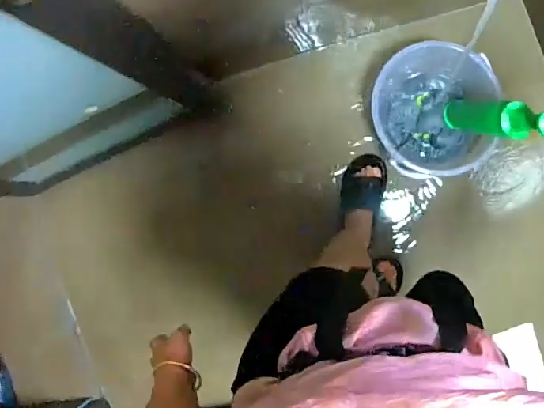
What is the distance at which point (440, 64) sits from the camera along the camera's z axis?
1134mm

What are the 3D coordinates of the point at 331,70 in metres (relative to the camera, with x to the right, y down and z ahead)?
(0.159, -0.365, 1.292)

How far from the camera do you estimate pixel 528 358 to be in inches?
48.27

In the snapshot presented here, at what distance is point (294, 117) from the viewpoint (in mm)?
1326

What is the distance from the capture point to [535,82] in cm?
126.8

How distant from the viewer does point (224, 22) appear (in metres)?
0.966

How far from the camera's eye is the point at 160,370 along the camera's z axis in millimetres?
577

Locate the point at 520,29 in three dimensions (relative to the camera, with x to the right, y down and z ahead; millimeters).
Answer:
(723, -502, 1225)

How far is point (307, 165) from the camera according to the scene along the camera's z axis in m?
1.275

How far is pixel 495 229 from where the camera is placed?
1264 mm

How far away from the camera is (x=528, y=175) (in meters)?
1.240
